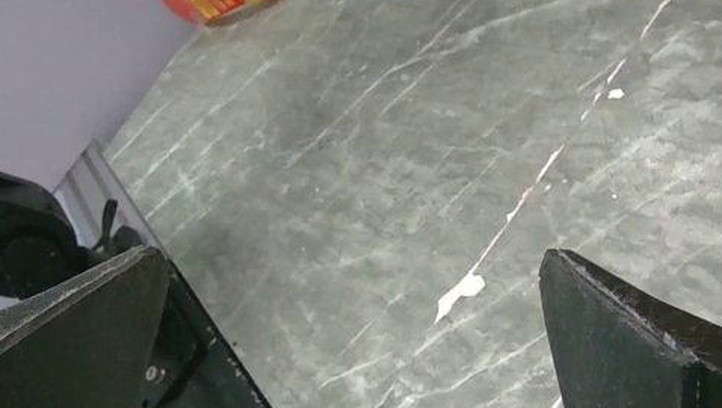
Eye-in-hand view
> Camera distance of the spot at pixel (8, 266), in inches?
Around 16.5 in.
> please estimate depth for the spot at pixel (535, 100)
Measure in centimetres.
Around 37.0 cm.
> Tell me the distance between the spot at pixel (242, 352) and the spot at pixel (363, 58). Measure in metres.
Around 0.231 m.
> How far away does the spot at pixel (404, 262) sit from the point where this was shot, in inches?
Around 14.9 in.
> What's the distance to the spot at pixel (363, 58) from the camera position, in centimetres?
Around 49.5 cm.
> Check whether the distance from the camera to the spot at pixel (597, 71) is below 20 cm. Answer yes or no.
No.
